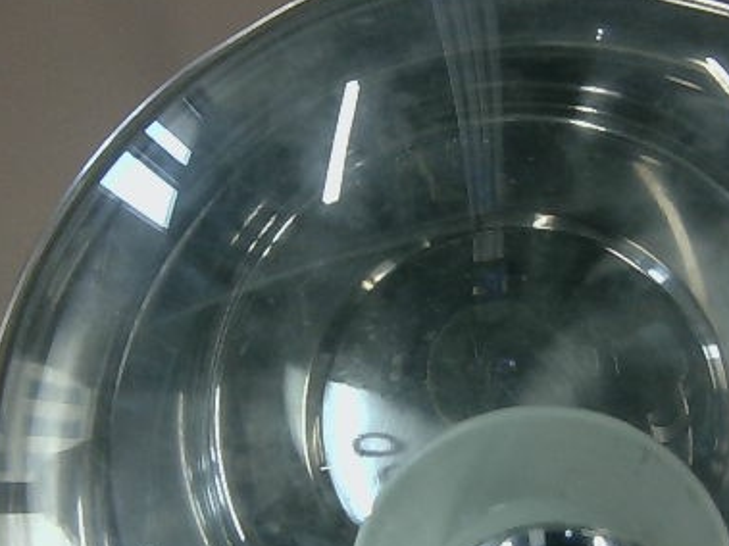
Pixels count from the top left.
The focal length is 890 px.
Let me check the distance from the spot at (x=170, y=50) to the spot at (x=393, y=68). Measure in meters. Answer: roughly 0.146 m
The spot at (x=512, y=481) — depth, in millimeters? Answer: roughly 147 mm
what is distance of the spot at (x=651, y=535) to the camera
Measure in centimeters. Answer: roughly 14.1 cm
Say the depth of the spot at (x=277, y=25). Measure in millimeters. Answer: roughly 190 mm
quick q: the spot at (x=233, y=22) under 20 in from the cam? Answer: yes
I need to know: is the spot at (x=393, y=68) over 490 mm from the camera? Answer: no
